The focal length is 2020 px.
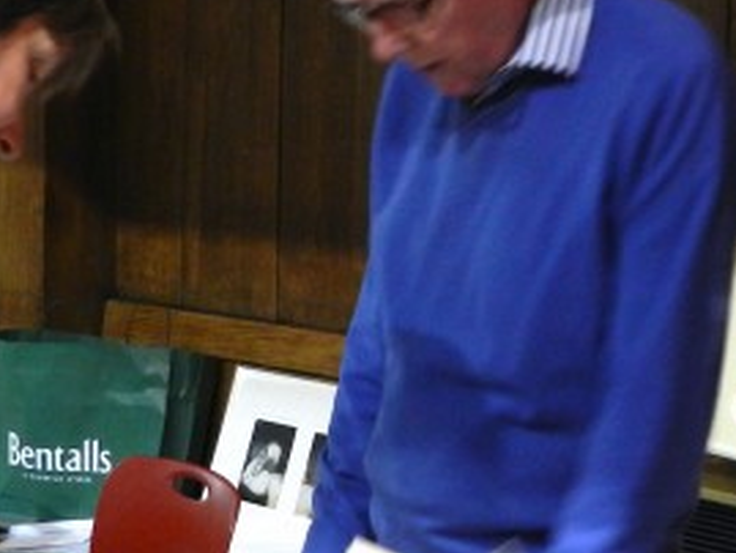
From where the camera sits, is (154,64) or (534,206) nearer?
(534,206)

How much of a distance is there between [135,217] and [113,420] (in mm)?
649

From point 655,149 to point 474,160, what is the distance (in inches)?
9.0

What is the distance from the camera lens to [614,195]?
2.09 m

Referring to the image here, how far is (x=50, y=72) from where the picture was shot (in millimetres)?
1833

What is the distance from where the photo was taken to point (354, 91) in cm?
493

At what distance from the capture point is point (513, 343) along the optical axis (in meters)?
2.11

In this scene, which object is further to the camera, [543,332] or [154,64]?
[154,64]

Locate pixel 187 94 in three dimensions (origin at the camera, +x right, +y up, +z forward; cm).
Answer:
(-47, 48, 532)

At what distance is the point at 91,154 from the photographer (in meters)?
5.46

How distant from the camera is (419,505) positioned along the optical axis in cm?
222

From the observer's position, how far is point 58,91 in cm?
188

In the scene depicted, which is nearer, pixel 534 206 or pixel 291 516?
pixel 534 206

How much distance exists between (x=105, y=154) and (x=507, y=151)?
11.2 feet

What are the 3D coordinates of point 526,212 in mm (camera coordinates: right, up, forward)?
(167, 68, 2127)

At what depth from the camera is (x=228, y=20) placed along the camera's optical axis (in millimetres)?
5206

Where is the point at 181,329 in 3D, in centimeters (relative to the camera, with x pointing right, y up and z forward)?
(-49, -14, 531)

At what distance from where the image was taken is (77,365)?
5.11 m

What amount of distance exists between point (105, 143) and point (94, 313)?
46 cm

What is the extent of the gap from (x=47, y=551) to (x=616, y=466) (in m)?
3.07

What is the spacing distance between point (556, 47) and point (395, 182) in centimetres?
30
